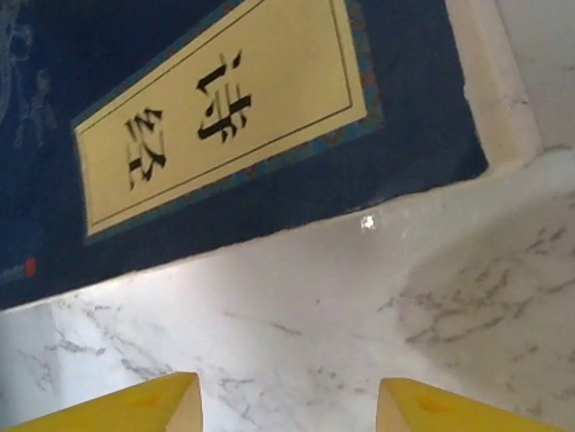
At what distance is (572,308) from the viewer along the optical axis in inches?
3.34

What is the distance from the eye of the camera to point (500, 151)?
0.219ft

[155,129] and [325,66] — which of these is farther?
[155,129]

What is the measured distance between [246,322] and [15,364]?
0.159m

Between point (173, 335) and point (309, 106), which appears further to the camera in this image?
point (173, 335)

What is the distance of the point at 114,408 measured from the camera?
77mm

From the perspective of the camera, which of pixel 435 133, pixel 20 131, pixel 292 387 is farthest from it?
pixel 20 131

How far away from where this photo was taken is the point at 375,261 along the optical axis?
10.7 cm

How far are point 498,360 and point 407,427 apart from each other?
1.19 inches

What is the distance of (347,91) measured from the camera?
0.081 metres

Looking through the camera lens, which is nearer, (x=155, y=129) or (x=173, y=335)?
(x=155, y=129)

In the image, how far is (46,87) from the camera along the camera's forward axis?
15.0cm

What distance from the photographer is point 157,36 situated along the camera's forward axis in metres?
0.113

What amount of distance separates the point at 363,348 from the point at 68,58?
107 mm

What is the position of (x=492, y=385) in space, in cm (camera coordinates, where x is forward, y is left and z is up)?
(9.6, -3.7, -3.1)

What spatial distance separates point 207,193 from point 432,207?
1.72 inches

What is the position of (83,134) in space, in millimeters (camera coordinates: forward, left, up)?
(139, 54, 22)

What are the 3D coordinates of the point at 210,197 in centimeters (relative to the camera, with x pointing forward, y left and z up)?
(10.5, 1.5, 0.4)

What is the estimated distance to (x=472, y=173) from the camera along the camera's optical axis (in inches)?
2.70

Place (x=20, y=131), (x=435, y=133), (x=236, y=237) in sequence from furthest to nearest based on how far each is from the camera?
(x=20, y=131) > (x=236, y=237) > (x=435, y=133)

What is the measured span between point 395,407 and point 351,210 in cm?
3.1

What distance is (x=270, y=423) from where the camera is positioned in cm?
13.7

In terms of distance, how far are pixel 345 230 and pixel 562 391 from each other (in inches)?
1.89
